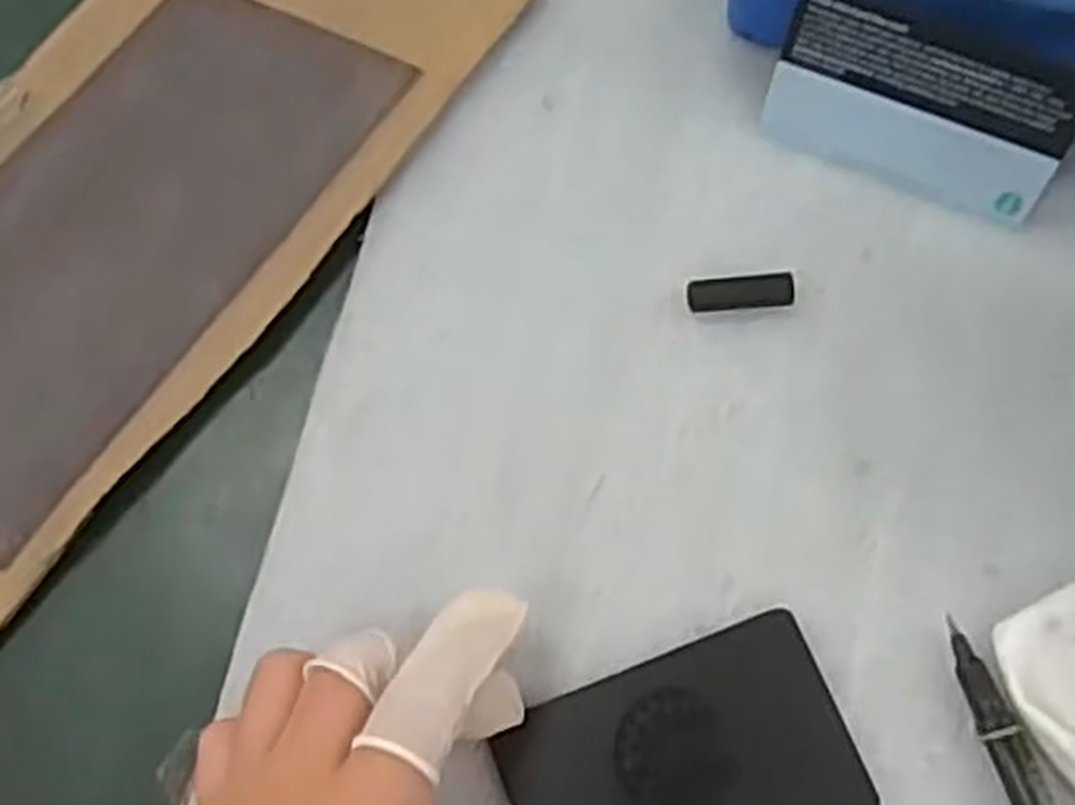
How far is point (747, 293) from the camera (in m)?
0.325
